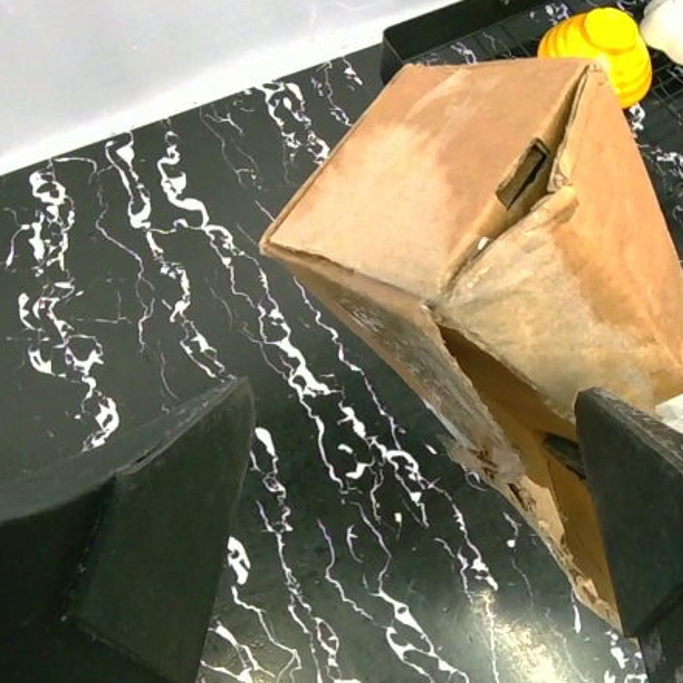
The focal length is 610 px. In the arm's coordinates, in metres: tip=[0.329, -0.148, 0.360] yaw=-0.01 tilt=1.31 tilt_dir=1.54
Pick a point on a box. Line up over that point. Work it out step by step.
Box: pixel (479, 229)
Where the gripper would land: (417, 395)
Gap right in the image ≈ 0.008 m
Gap up in the image ≈ 0.023 m
Image right, in the arm's axes = (cos(yaw), sin(yaw)) = (cos(-0.01), sin(-0.01)) = (1.000, -0.010)
Image up, in the arm's axes = (-sin(yaw), cos(yaw)) = (0.010, 1.000)
Move = gap right × image right + gap up × image up = 0.008 × (1.000, -0.010) + 0.023 × (0.010, 1.000) = (0.008, 0.023) m
Target = tip + move = (0.329, -0.148) + (0.008, 0.023) = (0.337, -0.125) m
Length of the move = √(0.008² + 0.023²) = 0.024 m
Lined up already (within 0.02 m)? 0.024 ≥ 0.02, so no
